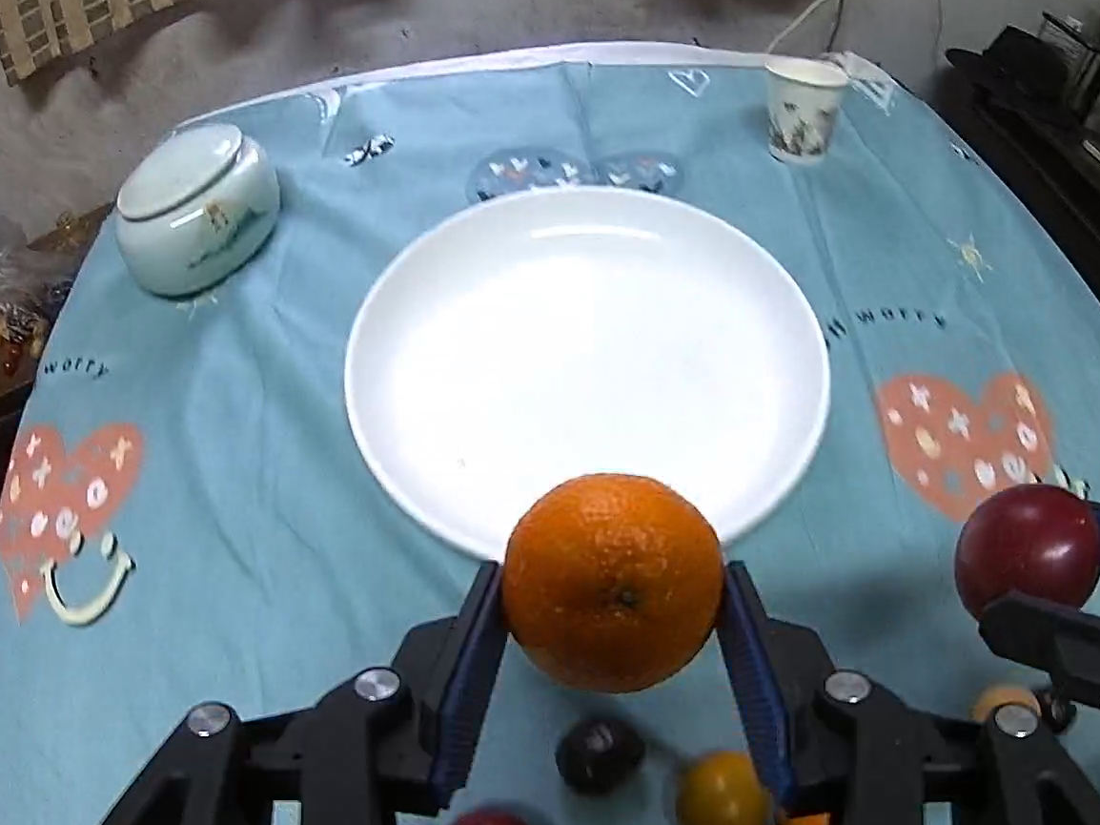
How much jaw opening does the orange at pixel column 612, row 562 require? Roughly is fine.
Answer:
I'd say 4 cm.
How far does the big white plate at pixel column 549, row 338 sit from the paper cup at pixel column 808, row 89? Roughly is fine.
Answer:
My estimate is 30 cm.
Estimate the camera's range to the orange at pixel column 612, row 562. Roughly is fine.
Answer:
I'd say 10 cm.
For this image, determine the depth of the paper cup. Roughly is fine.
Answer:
Roughly 40 cm from the viewpoint.
